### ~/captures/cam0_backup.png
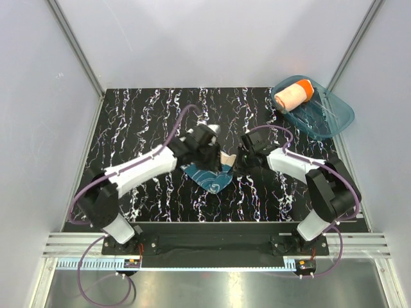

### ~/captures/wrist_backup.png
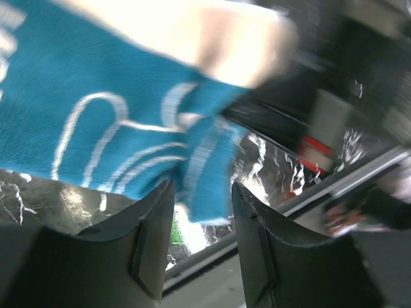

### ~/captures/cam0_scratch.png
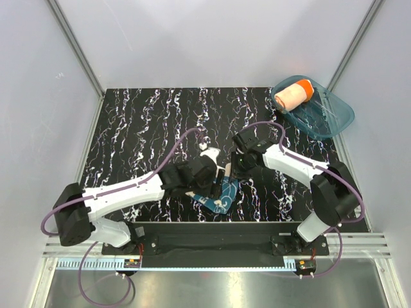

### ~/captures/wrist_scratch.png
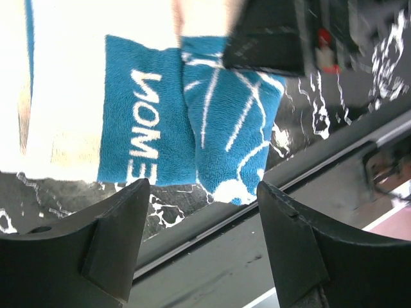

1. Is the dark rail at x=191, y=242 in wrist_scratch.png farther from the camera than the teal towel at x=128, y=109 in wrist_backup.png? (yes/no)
Yes.
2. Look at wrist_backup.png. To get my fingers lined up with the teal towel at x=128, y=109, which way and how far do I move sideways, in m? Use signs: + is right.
-0.068
